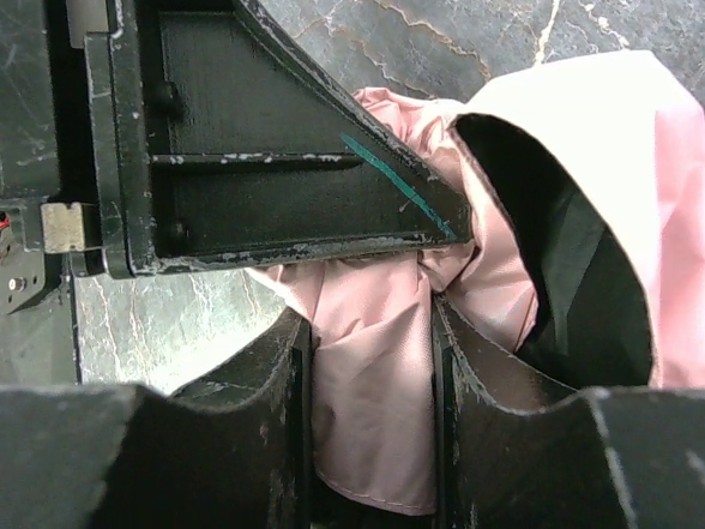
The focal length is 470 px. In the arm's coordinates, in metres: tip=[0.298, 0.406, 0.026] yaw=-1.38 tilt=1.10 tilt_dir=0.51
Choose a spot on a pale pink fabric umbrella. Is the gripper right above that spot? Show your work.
Pale pink fabric umbrella: at (684, 252)
Spot straight below the gripper: (410, 298)
Error right in the image ≈ 0.084 m
Error up in the image ≈ 0.008 m
Image right, in the arm's axes = (cos(yaw), sin(yaw)) = (cos(-1.38), sin(-1.38)) = (0.190, -0.982)
Image up, in the arm's axes = (-sin(yaw), cos(yaw)) = (0.982, 0.190)
Move = error right × image right + error up × image up = 0.084 × (0.190, -0.982) + 0.008 × (0.982, 0.190) = (0.024, -0.081) m
Target = tip + move = (0.298, 0.406) + (0.024, -0.081) = (0.322, 0.325) m
Distance to move = √(0.024² + (-0.081)²) = 0.084 m
Lined up (within 0.02 m)? 0.084 ≥ 0.02, so no
